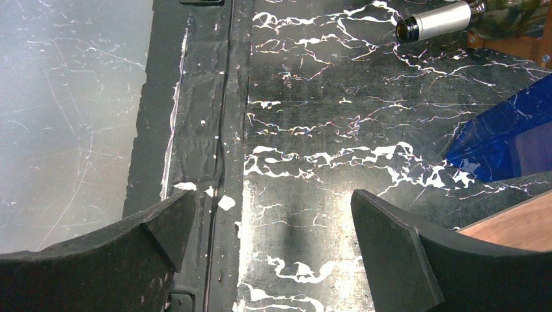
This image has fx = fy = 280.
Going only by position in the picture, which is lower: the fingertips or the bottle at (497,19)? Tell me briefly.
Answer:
In the picture, the fingertips appear lower than the bottle at (497,19).
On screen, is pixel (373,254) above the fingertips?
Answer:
No.
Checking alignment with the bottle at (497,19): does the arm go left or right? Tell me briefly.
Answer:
Right, no doubt.
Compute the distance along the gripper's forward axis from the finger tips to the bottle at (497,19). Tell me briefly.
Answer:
213mm.
